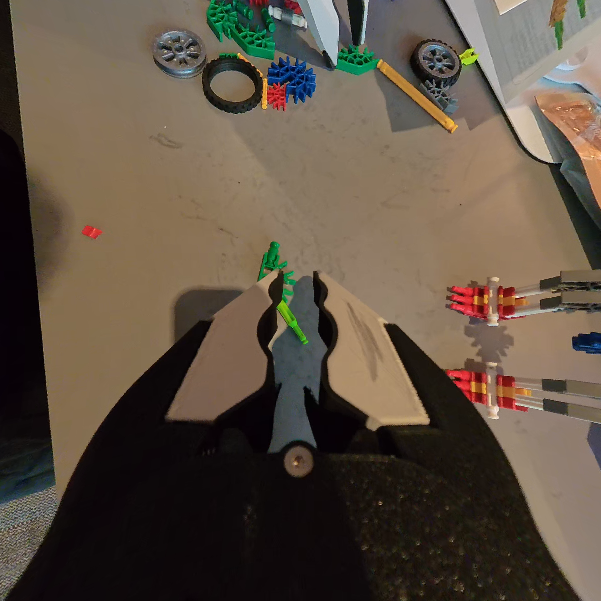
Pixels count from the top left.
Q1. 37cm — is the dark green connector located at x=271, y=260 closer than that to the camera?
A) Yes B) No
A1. A

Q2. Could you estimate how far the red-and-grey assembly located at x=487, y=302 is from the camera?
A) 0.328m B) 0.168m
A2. B

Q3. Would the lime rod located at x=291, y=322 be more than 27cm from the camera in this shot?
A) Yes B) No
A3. B

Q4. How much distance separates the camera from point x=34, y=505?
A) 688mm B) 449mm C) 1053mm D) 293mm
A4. A

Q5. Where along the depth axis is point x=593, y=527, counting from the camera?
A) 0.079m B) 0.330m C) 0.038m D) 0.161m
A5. D

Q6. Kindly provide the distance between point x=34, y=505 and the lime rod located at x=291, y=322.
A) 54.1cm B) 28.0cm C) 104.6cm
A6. C

